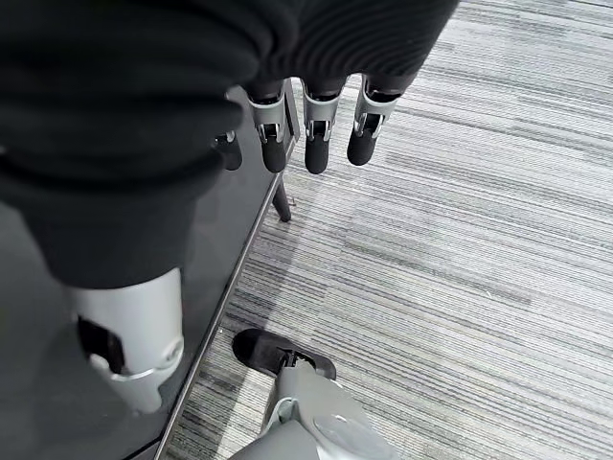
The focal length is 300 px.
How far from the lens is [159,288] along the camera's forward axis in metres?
0.074

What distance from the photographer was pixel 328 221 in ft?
2.027

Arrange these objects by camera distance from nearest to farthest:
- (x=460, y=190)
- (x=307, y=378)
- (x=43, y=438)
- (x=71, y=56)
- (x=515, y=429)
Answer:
(x=71, y=56)
(x=43, y=438)
(x=307, y=378)
(x=515, y=429)
(x=460, y=190)

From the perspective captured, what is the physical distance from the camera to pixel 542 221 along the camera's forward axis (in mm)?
553

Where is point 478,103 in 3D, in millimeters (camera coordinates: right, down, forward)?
(396, -299, 642)

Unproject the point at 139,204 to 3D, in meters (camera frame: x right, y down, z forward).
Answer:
(-0.030, -0.008, 0.058)

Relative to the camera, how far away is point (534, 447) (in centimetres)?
46.2

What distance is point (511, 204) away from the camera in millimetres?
571

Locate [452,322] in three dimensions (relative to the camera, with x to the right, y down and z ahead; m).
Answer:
(0.280, 0.137, 0.528)

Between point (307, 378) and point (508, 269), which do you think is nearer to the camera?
point (307, 378)

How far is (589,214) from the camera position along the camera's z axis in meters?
0.544

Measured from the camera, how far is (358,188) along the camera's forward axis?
63.0 centimetres

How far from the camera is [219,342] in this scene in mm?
577

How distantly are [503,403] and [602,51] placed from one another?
76.7cm

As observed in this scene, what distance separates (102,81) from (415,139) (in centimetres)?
69.4

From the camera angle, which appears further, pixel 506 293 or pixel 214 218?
pixel 506 293

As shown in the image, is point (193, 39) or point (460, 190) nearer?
point (193, 39)

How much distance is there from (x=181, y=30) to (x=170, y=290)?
0.057 m

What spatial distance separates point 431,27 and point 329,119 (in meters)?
0.078

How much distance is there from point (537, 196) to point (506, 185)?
2.26 inches

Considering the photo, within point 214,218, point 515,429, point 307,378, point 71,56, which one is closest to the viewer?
point 71,56

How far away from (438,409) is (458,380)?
58 mm

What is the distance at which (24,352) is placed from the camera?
143 mm
